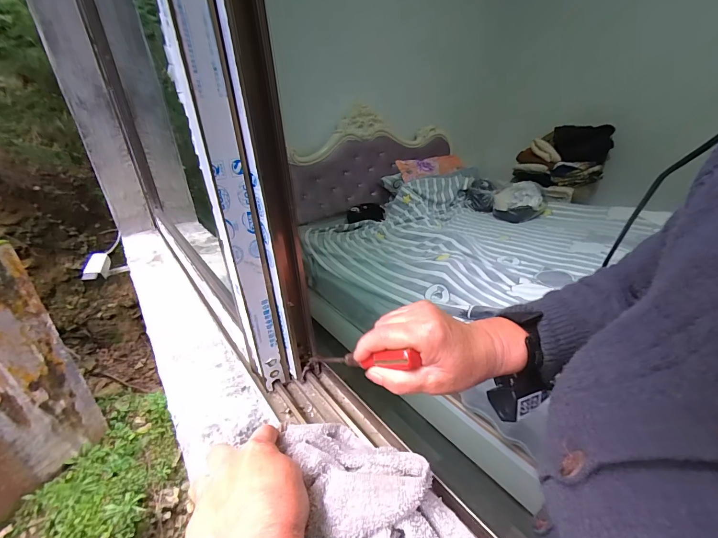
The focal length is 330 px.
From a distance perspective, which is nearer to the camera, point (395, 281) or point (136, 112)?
point (136, 112)

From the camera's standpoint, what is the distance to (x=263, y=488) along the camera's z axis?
21.7 centimetres

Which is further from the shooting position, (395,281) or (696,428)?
(395,281)

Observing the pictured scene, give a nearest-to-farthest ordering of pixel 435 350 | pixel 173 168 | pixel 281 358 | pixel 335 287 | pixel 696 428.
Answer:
pixel 696 428 < pixel 435 350 < pixel 281 358 < pixel 173 168 < pixel 335 287

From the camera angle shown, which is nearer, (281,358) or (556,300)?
(556,300)

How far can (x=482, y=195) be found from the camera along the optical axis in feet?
7.798

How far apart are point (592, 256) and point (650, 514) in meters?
1.717

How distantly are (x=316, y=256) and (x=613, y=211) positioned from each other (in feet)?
5.923

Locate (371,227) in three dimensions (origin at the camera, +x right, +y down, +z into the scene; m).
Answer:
(0.080, -0.266, 2.078)

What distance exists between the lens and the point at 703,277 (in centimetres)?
16.6

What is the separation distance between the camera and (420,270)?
1.450 metres

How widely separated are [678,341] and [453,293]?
1120 mm

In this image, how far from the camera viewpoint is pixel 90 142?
33.52 inches

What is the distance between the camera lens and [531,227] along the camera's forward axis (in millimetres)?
2067

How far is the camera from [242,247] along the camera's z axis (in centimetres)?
30.9

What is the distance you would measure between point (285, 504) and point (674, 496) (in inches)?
7.86

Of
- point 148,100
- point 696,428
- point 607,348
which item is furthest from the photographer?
point 148,100

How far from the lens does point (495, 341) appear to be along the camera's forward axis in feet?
0.959

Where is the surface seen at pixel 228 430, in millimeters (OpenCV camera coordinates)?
(-145, 179, 364)

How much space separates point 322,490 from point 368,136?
244.8 cm

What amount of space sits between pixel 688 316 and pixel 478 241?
5.647 ft

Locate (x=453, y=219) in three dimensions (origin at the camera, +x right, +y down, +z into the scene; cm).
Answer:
(63.7, -33.3, 220.2)

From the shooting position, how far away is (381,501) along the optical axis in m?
0.228
